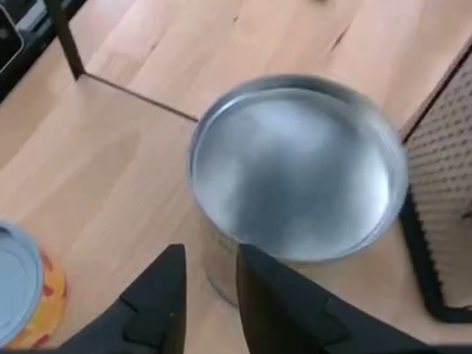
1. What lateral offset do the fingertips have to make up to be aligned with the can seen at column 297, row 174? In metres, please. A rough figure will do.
Roughly 0.03 metres right.
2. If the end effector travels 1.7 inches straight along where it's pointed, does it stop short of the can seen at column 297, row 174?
No
